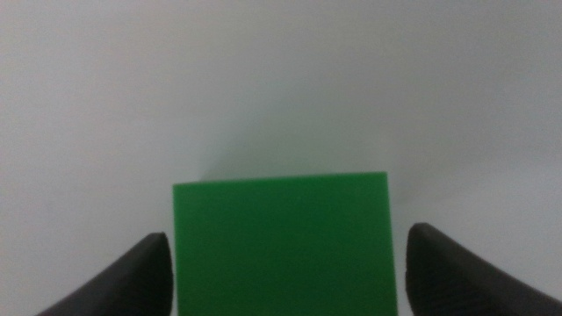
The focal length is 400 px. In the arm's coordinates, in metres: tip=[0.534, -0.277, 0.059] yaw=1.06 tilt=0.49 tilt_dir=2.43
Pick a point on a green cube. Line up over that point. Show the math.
Green cube: at (281, 241)
Spot straight below the gripper: (297, 255)
Gap right in the image ~ -0.007 m
Gap up in the image ~ 0.006 m
Image right, in the arm's axes = (cos(yaw), sin(yaw)) = (cos(1.06), sin(1.06)) = (0.489, 0.872)
Image up, in the arm's axes = (-sin(yaw), cos(yaw)) = (-0.872, 0.489)
Move = gap right * image right + gap up * image up = -0.007 * (0.489, 0.872) + 0.006 * (-0.872, 0.489) = (-0.009, -0.003) m
New position = tip + move = (0.534, -0.277) + (-0.009, -0.003) = (0.525, -0.280) m
Distance to move = sqrt((-0.009)**2 + (-0.003)**2) = 0.009 m
Lined up before the move (within 0.02 m)? 0.009 < 0.02, so yes
